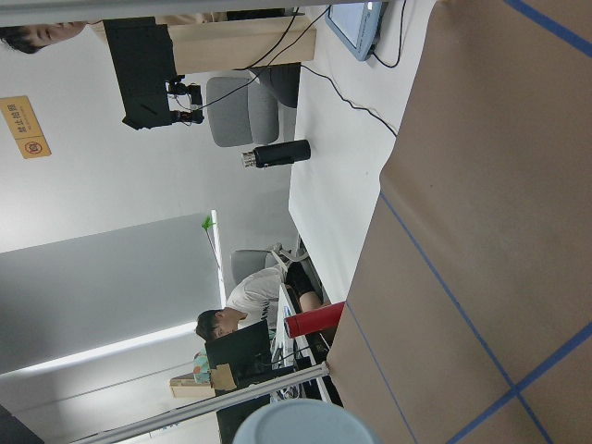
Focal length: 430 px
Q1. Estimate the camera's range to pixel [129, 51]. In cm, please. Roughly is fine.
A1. 106 centimetres

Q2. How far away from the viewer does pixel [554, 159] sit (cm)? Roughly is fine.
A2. 45 centimetres

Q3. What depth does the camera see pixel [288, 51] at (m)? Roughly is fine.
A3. 1.20 metres

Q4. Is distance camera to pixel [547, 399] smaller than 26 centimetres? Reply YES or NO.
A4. NO

